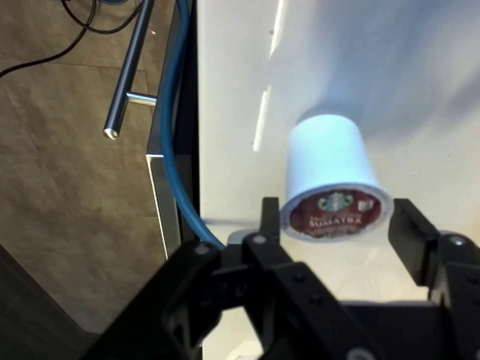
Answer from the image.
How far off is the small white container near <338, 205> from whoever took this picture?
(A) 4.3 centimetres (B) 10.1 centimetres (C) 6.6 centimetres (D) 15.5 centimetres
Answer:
D
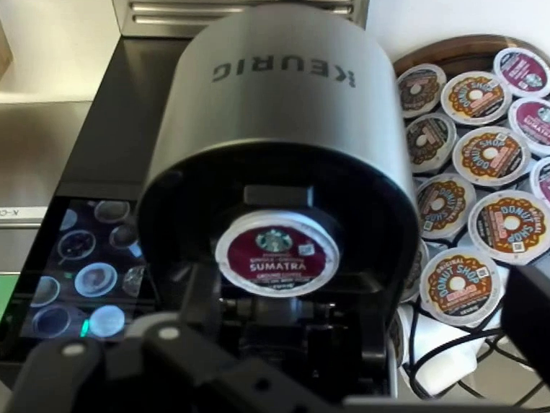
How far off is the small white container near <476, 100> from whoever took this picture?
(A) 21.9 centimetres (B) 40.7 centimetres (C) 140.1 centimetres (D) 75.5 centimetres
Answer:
B
